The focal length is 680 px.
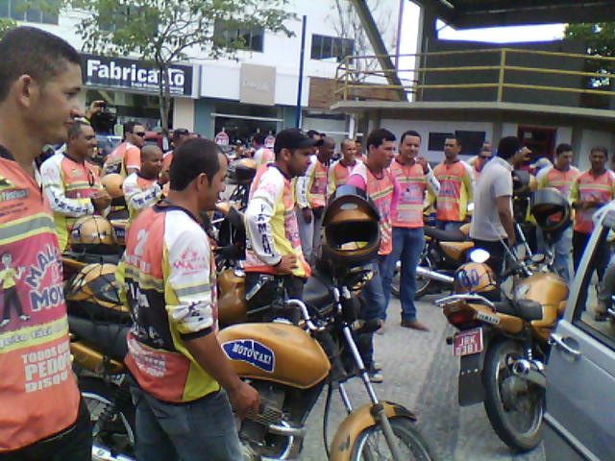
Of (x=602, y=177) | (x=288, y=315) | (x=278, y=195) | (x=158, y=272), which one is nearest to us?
(x=158, y=272)

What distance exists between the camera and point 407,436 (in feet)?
10.4

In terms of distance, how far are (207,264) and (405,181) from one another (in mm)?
4476

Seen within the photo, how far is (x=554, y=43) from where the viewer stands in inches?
743

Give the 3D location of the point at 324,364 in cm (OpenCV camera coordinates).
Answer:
(8, 62, 312)

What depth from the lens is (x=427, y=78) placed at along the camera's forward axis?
67.4 feet

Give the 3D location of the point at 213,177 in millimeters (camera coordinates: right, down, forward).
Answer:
(-352, -200, 2545)

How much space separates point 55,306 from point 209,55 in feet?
75.7

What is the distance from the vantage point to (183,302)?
2.31m

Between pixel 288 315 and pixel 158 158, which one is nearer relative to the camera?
pixel 288 315

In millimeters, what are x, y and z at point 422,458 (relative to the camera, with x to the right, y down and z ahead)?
(534, 1061, 3152)

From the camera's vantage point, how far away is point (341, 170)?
31.6 ft

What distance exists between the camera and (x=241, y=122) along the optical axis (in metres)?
34.0

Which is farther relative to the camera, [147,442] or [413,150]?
[413,150]

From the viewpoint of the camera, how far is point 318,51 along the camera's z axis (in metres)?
34.7

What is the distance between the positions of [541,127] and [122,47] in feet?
41.2

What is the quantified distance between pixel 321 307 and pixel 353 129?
3273cm

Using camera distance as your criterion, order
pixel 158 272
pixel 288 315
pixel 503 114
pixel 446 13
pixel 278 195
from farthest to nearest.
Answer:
1. pixel 446 13
2. pixel 503 114
3. pixel 278 195
4. pixel 288 315
5. pixel 158 272

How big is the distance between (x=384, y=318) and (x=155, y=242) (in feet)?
12.8

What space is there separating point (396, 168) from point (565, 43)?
47.3 ft

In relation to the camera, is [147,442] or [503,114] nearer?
[147,442]

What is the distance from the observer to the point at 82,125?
509 centimetres

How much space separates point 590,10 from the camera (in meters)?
17.6
